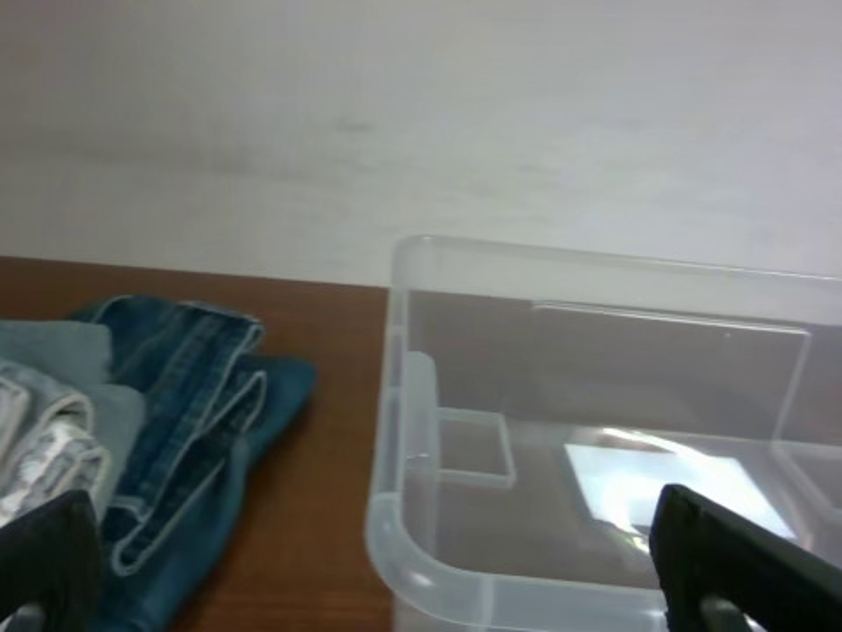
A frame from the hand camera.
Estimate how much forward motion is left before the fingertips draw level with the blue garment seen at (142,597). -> Around 0.101 m.
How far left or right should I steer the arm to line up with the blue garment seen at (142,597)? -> 0.105 m to the left.
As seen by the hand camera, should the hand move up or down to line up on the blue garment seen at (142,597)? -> Down.
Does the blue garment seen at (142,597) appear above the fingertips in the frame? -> No.
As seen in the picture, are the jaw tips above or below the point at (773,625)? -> Above.
